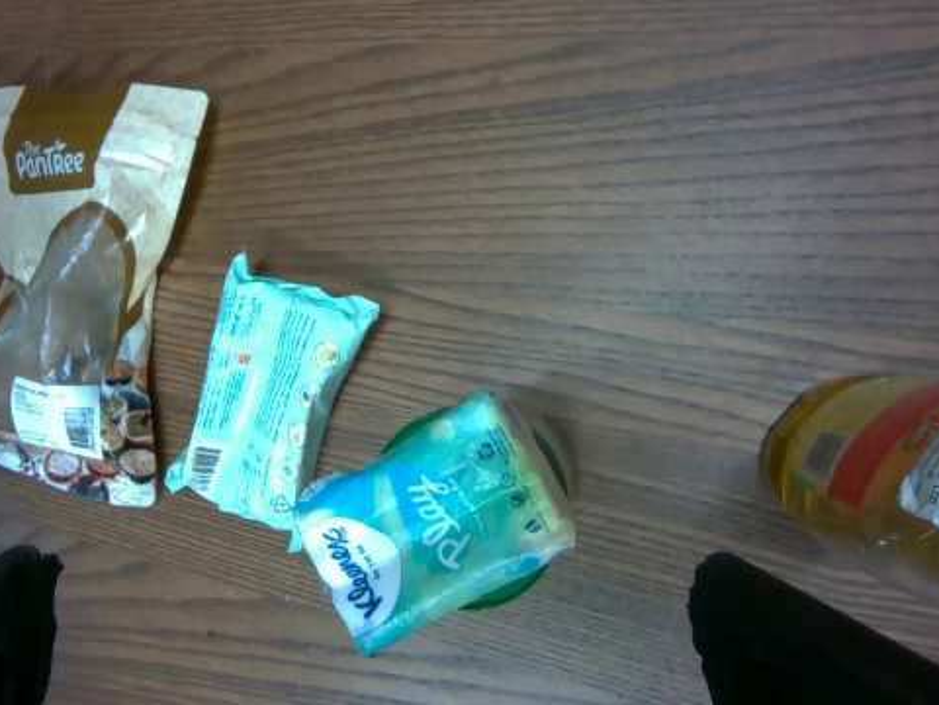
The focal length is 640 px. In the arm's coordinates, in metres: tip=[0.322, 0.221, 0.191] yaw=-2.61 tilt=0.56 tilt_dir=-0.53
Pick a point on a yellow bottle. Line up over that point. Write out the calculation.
Yellow bottle: at (914, 470)
Going straight down, the gripper lands at: (481, 490)
Offset right in the image: about 0.099 m
Offset up in the image: about 0.012 m
Image right, in the arm's axes = (cos(yaw), sin(yaw)) = (cos(-2.61), sin(-2.61)) = (-0.862, -0.507)
Image up, in the arm's axes = (-sin(yaw), cos(yaw)) = (0.507, -0.862)
Move = offset right * image right + offset up * image up = 0.099 * (-0.862, -0.507) + 0.012 * (0.507, -0.862) = (-0.079, -0.061) m
Target = tip + move = (0.322, 0.221) + (-0.079, -0.061) = (0.243, 0.160) m
Length of the move = sqrt((-0.079)^2 + (-0.061)^2) = 0.100 m
Lined up already (within 0.02 m)? 0.100 >= 0.02, so no
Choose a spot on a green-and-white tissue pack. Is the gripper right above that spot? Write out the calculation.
Green-and-white tissue pack: at (445, 517)
Going straight down, the gripper lands at: (481, 490)
Offset right in the image: about -0.011 m
Offset up in the image: about -0.009 m
Image right, in the arm's axes = (cos(yaw), sin(yaw)) = (cos(-2.61), sin(-2.61)) = (-0.862, -0.507)
Image up, in the arm's axes = (-sin(yaw), cos(yaw)) = (0.507, -0.862)
Move = offset right * image right + offset up * image up = -0.011 * (-0.862, -0.507) + (-0.009) * (0.507, -0.862) = (0.005, 0.013) m
Target = tip + move = (0.322, 0.221) + (0.005, 0.013) = (0.327, 0.234) m
Length of the move = sqrt(0.005^2 + 0.013^2) = 0.014 m
Lined up (within 0.02 m)? 0.014 < 0.02, so yes
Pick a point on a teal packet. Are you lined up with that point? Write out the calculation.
Teal packet: at (268, 382)
Going straight down, the gripper lands at: (481, 490)
Offset right in the image: about -0.114 m
Offset up in the image: about 0.030 m
Image right, in the arm's axes = (cos(yaw), sin(yaw)) = (cos(-2.61), sin(-2.61)) = (-0.862, -0.507)
Image up, in the arm's axes = (-sin(yaw), cos(yaw)) = (0.507, -0.862)
Move = offset right * image right + offset up * image up = -0.114 * (-0.862, -0.507) + 0.030 * (0.507, -0.862) = (0.113, 0.032) m
Target = tip + move = (0.322, 0.221) + (0.113, 0.032) = (0.435, 0.253) m
Length of the move = sqrt(0.113^2 + 0.032^2) = 0.117 m
Lined up (within 0.02 m)? 0.117 >= 0.02, so no
